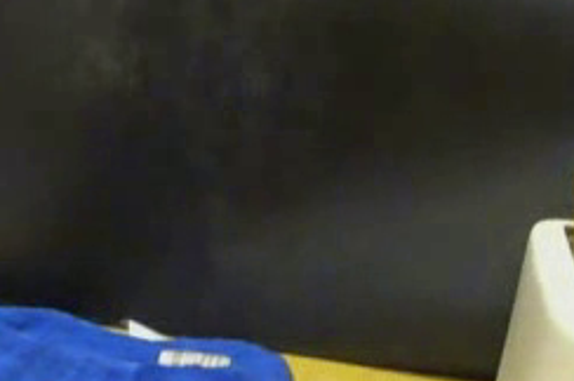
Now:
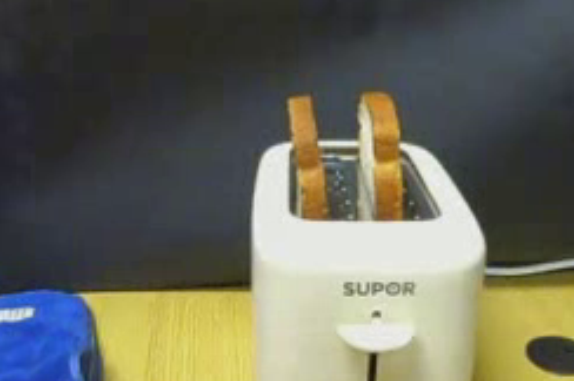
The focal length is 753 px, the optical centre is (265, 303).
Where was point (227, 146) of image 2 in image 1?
[475, 216]
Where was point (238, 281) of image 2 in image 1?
[470, 369]
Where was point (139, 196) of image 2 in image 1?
[369, 256]
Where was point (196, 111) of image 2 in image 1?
[447, 171]
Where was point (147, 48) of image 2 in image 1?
[420, 87]
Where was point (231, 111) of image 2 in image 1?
[487, 178]
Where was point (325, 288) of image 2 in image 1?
out of view
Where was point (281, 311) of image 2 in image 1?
out of view
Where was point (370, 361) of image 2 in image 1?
out of view
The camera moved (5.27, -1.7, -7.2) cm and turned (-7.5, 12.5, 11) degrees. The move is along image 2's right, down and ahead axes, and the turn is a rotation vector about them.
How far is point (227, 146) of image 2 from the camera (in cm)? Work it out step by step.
In image 1: (475, 216)
Lens distortion: too large to triangulate
Estimated depth ≈ 59.9 cm
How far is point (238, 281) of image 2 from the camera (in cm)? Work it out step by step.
In image 1: (470, 369)
Lens distortion: too large to triangulate
Estimated depth ≈ 66.4 cm
